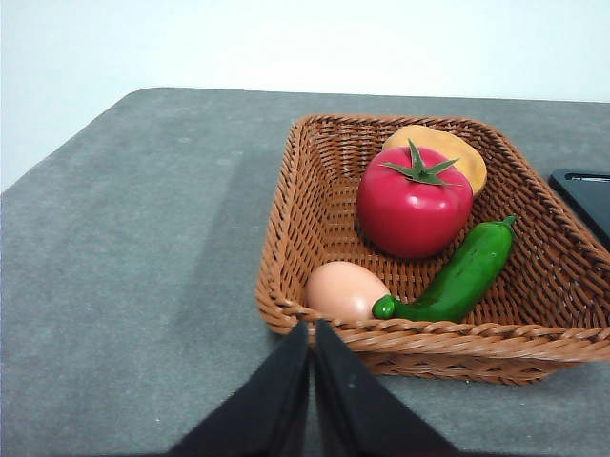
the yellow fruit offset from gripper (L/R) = Right: 4.4 inches
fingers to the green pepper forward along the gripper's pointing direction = 5.3 inches
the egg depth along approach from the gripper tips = 4.4 inches
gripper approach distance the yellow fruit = 10.5 inches
